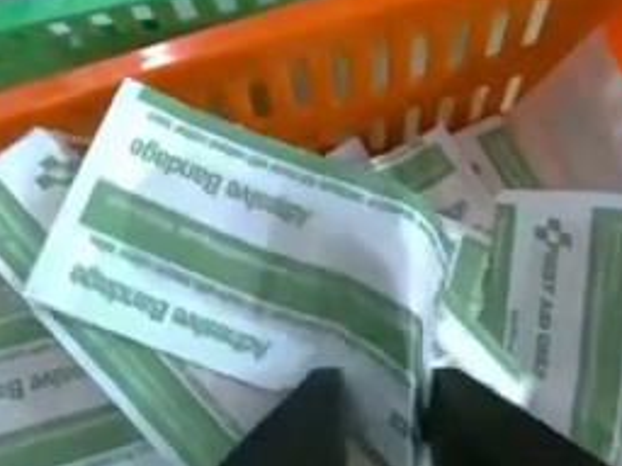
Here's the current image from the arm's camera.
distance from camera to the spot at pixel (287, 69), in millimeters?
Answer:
That's 124mm.
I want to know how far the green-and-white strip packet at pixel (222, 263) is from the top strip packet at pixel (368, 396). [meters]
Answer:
I get 0.030m.
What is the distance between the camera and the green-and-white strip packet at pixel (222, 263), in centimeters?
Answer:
It's 11.8cm away.
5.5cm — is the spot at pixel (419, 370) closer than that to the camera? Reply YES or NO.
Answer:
NO.
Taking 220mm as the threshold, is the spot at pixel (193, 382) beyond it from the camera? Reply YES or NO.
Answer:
NO.
